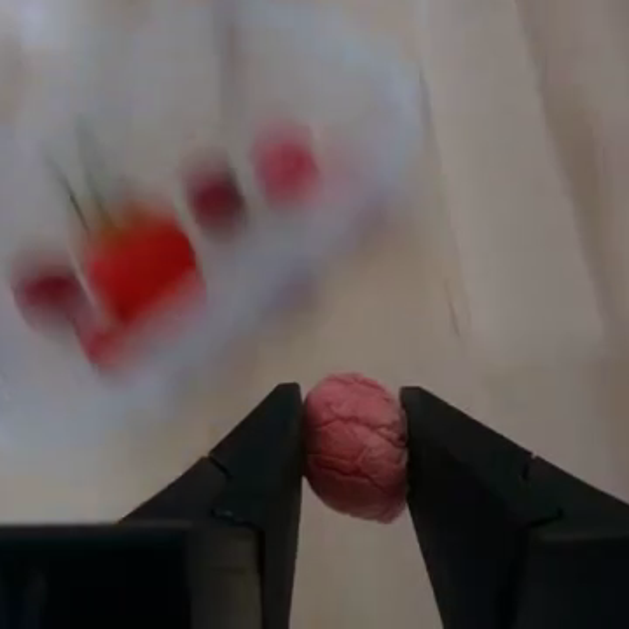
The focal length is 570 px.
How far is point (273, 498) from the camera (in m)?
0.07
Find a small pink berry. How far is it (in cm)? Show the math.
Pixel: (357, 444)
Endpoints: (356, 374), (356, 516)
Size in the image = 516 - 374 = 142 px
Physical size ≈ 2.5 cm
Depth = focal length · physical size / size in the image = 570 · 2.5 / 142 = 10.0 cm
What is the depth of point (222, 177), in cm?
23.0
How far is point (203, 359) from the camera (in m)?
0.21
